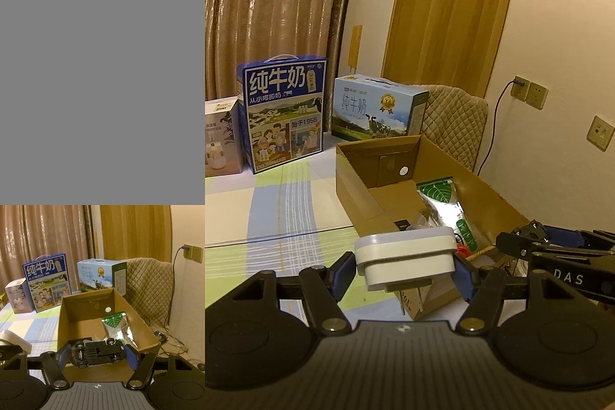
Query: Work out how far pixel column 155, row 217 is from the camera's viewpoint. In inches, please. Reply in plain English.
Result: Roughly 25.7 inches.
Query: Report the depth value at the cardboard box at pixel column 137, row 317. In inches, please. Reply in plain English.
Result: Depth: 13.3 inches.
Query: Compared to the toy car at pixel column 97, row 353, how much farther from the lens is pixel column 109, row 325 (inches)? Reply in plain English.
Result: 10.6 inches behind.
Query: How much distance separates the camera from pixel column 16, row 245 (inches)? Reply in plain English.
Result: Roughly 50.3 inches from the viewpoint.
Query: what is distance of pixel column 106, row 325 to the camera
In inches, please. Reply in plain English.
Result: It's 15.7 inches away.
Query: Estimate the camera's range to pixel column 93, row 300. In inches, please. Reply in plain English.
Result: Its depth is about 20.5 inches.
